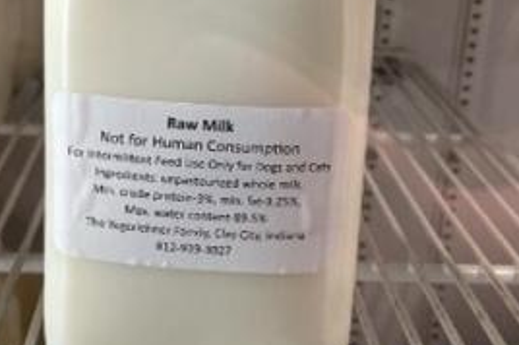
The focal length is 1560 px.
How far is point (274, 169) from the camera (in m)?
0.450
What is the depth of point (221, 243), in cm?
45.5
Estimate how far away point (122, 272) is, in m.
0.462
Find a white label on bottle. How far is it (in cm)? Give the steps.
Pixel: (192, 183)
Edges: (55, 173), (330, 194)
Apparent size = √((330 − 55)² + (194 − 173)²) = 276 px
Actual size ≈ 8.0 cm
Depth = focal length × actual size ÷ apparent size = 1560 × 8.0 ÷ 276 = 45.2 cm
